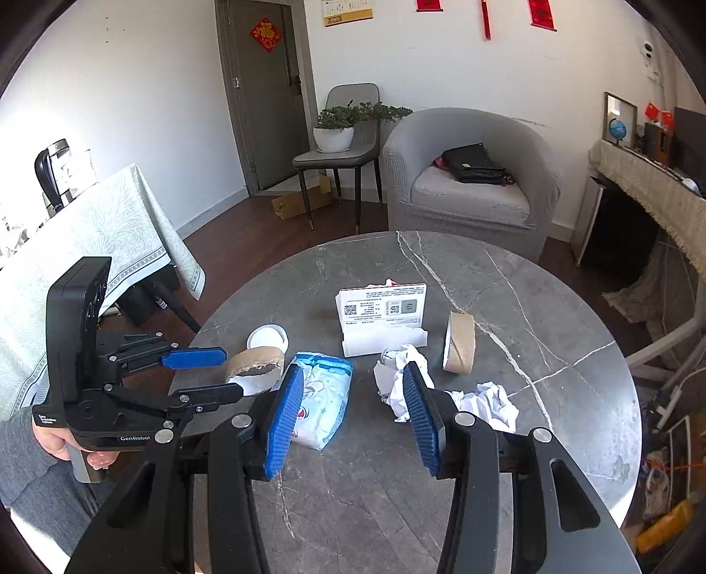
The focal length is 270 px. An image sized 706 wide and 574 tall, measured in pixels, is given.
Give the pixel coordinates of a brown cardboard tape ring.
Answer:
[256,369]

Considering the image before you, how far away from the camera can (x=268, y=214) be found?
6.051ft

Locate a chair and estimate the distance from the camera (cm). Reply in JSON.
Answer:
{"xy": [340, 155], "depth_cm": 124.3}

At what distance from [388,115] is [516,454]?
1.497 meters

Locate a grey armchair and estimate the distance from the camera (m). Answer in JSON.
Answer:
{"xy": [472, 186], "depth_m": 0.971}

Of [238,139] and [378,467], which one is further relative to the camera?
[238,139]

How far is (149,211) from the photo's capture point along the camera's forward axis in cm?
52.3

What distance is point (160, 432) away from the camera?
0.064 meters

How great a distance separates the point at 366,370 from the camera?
22.7 cm

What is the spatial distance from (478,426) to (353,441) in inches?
5.25

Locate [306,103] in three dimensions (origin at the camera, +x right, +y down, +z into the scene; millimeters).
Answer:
(-483, -2058, 2301)

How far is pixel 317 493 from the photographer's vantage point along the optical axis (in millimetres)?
150

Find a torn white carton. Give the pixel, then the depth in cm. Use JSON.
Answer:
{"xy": [382, 316], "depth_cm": 24.2}

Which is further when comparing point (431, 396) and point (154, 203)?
point (154, 203)

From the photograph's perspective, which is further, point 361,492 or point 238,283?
point 238,283

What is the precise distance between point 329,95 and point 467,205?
3.818 ft

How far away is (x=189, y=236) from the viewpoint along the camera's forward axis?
1794 millimetres

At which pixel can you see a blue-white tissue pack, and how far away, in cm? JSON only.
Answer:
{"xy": [324, 398], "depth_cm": 18.7}

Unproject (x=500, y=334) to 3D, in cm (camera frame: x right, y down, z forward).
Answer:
(14.6, 3.7, 23.7)

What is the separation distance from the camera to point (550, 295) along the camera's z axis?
0.267 metres

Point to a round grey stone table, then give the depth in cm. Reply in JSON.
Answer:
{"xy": [530, 309], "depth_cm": 25.5}

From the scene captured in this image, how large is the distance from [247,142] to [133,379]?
206.8 cm

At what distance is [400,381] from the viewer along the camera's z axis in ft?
0.545
